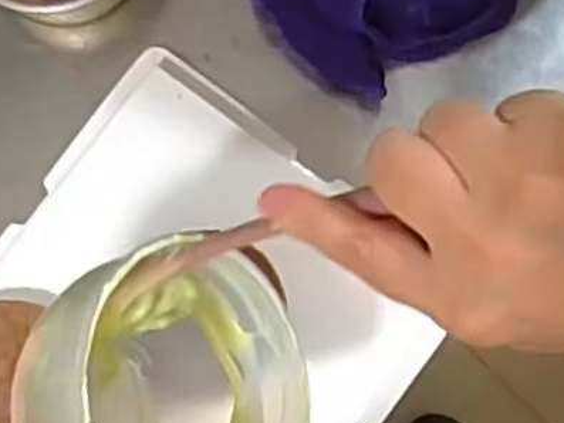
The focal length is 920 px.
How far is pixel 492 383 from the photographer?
1367 millimetres

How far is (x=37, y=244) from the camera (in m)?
0.542

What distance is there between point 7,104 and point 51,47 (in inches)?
1.72

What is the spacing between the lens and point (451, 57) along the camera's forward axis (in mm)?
576

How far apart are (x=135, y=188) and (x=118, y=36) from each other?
0.104 meters

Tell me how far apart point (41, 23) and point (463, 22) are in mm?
256

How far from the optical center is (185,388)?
419 mm

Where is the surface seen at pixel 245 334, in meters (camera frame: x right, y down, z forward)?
(-0.016, 0.055, 0.409)

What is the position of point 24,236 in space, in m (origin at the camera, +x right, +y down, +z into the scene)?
(-0.147, 0.016, 0.544)

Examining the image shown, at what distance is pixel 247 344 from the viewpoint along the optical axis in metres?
0.410

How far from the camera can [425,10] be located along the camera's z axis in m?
0.544

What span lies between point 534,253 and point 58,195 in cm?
36.2

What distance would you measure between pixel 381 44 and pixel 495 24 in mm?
76

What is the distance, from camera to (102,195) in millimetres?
544

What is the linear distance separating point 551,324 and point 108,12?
41.0cm

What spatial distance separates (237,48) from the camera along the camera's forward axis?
22.64 inches

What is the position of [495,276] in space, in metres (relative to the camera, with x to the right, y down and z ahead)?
(0.059, 0.018, 0.248)

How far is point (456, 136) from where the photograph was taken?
0.263 metres
